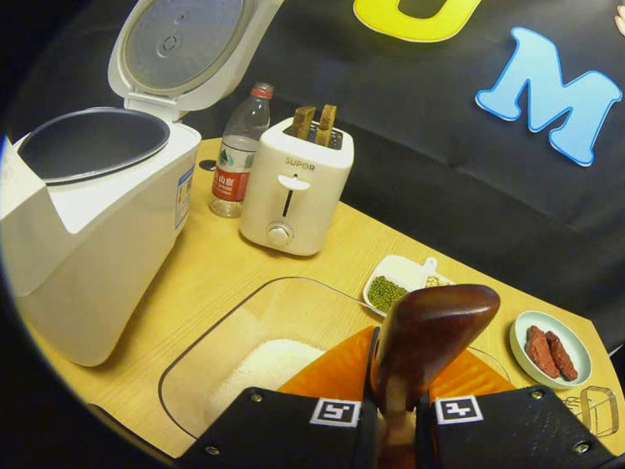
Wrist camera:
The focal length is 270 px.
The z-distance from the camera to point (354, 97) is 0.535 metres.
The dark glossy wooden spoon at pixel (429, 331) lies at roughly 0.058 metres from the camera.
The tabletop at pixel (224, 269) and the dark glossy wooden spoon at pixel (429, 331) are 0.292 metres apart.
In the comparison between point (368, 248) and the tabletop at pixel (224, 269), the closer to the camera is the tabletop at pixel (224, 269).
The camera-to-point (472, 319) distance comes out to 0.054 metres.
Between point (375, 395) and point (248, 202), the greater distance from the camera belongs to point (248, 202).
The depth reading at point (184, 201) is 0.275 metres.
